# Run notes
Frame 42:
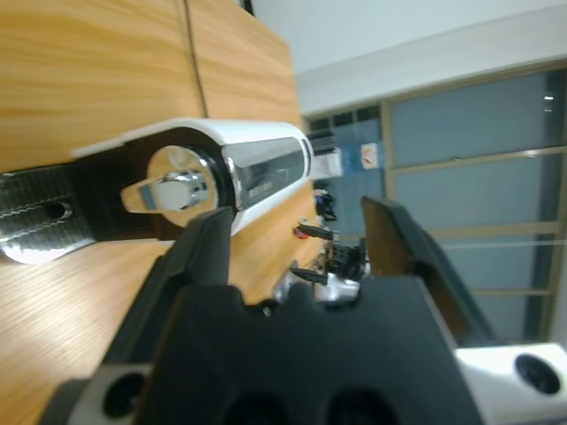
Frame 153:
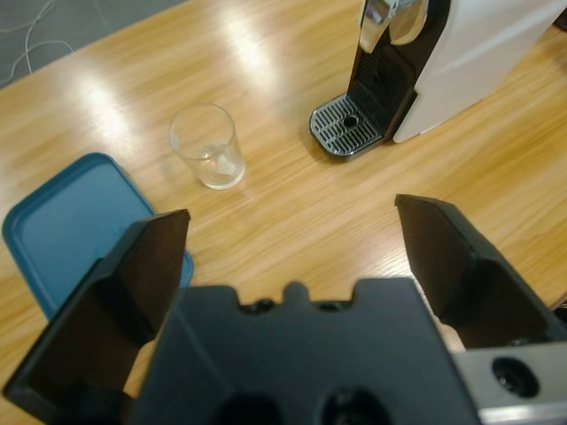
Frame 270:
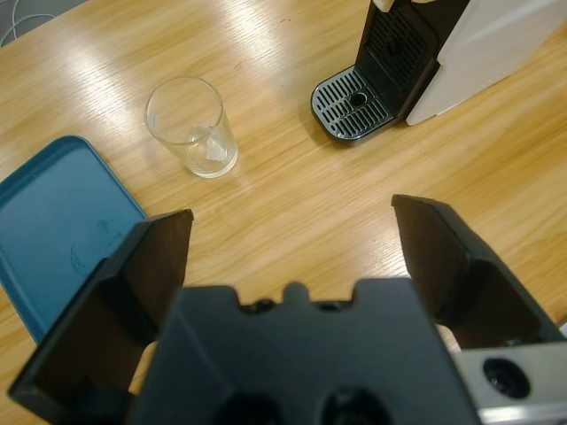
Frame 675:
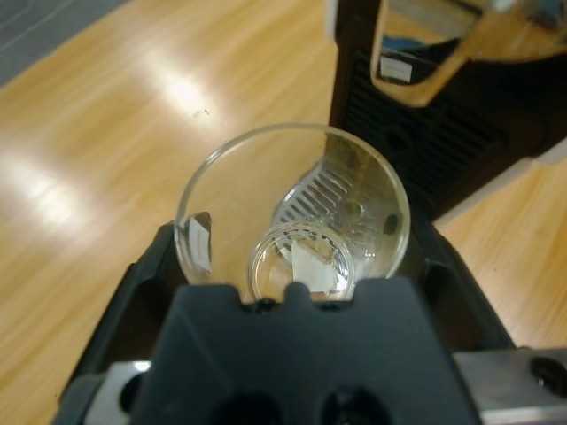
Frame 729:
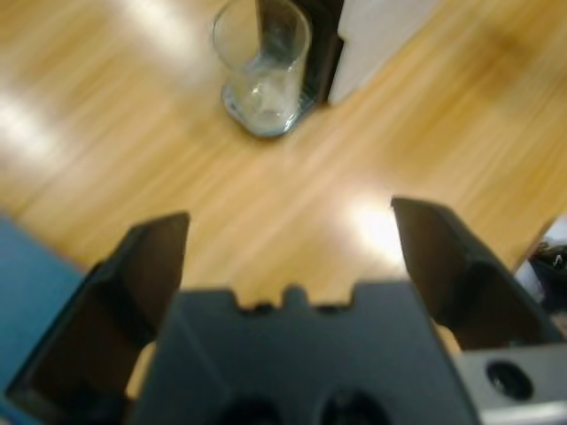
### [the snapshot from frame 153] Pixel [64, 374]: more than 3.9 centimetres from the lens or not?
yes

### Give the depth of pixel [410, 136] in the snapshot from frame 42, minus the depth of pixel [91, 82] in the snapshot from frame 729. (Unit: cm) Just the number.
204

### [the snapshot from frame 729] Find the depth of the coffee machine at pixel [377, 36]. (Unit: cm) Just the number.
23

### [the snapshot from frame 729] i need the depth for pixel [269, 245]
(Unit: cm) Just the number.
28

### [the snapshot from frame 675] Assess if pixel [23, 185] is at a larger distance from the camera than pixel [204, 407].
yes

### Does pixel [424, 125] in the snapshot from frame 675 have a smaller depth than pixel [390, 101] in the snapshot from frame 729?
yes

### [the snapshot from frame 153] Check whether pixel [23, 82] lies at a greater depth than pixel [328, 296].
yes

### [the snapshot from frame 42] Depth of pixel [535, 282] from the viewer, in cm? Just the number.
239

